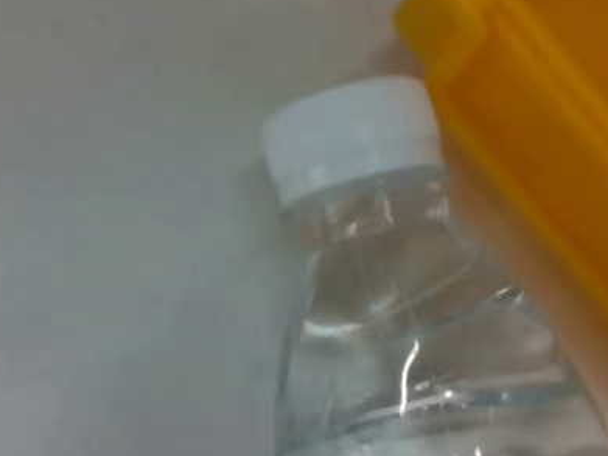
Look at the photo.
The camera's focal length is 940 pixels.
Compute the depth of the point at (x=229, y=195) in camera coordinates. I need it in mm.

approximately 198 mm

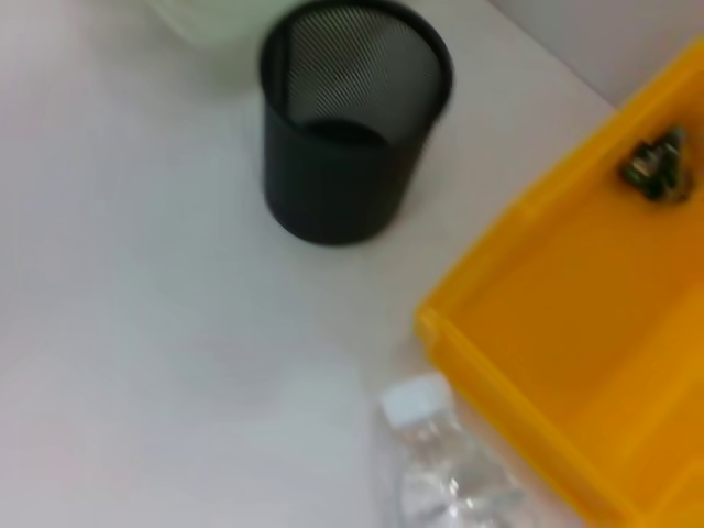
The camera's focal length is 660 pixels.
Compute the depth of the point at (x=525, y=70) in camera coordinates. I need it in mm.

approximately 420 mm

